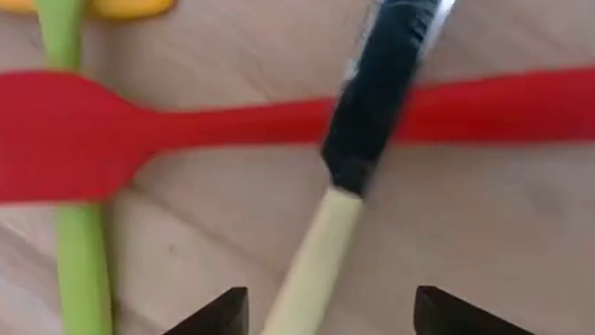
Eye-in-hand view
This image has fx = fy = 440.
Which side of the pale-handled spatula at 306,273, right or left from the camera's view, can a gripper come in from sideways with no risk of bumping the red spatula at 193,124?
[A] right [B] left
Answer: A
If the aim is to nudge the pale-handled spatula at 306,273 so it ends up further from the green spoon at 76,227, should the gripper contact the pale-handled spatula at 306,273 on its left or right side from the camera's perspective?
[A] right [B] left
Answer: B
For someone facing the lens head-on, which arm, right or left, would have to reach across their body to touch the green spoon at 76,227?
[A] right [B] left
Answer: B
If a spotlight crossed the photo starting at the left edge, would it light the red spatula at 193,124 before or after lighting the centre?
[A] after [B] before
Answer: B
